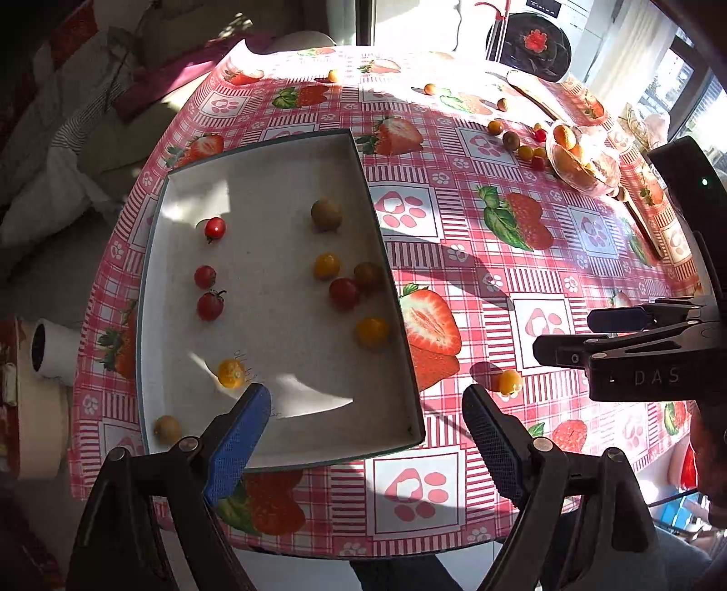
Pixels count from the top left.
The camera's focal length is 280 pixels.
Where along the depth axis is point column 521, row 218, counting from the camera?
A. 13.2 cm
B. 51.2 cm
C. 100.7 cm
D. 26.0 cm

D

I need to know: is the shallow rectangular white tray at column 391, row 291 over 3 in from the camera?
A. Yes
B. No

A

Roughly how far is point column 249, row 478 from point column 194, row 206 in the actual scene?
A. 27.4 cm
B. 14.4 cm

A

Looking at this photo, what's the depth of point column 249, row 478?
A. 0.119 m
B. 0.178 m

B

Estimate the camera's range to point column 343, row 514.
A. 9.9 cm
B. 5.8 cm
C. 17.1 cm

C

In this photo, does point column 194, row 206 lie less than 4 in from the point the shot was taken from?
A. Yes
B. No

B

